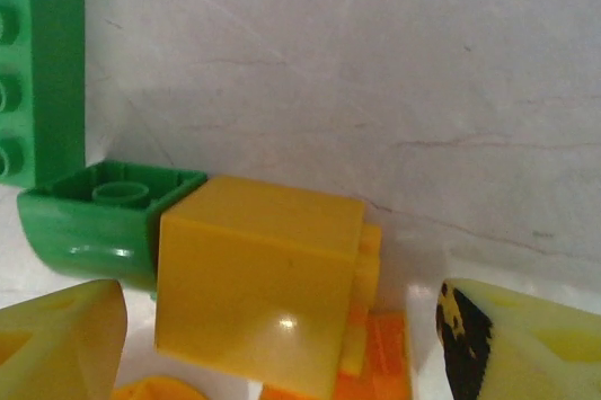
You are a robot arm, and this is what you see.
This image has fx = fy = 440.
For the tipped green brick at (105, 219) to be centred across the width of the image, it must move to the right.
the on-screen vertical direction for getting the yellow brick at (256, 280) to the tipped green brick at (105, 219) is up
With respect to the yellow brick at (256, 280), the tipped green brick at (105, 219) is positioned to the left in the frame.
